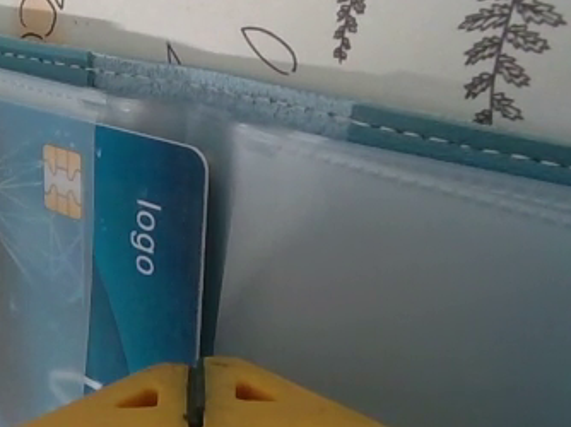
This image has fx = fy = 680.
Would the blue card @ (141, 239) remain out ahead of the end effector after it moves 0.9 cm forward? Write 1 for yes and 0 for no.
1

What planar move lines the claw up with the blue card @ (141, 239), no forward motion?
Left 0.9 cm, then up 1.3 cm.

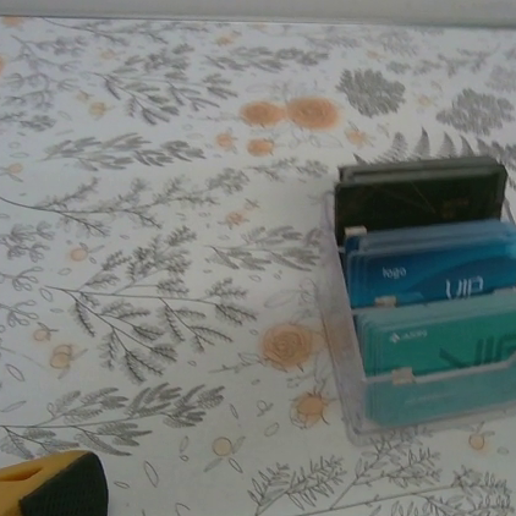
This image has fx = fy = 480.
Would the black cards @ (423, 196) remain out ahead of the end effector after it moves 39 cm forward? Write 1 for yes and 0 for no.
0

What planar move lines the claw up with the black cards @ (423, 196), no forward motion?
Right 4.5 cm, then up 1.1 cm.

